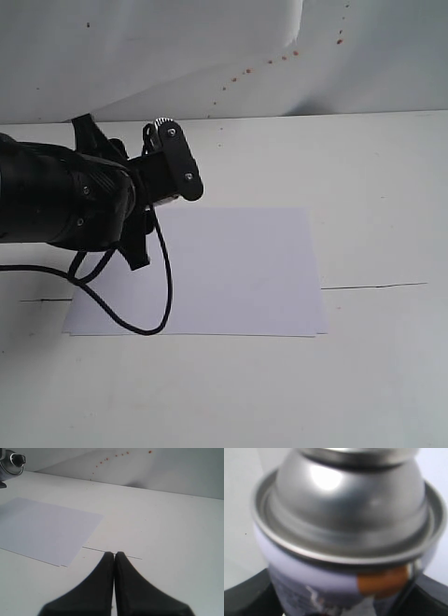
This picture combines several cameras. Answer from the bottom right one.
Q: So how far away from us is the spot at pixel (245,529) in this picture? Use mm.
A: About 417 mm.
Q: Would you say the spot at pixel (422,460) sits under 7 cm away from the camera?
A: Nope.
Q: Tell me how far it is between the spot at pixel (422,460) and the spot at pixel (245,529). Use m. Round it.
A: About 0.40 m.
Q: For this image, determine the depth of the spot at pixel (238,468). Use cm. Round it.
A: About 34 cm.
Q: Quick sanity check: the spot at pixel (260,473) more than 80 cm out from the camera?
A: Nope.
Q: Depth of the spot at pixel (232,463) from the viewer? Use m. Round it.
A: About 0.33 m.
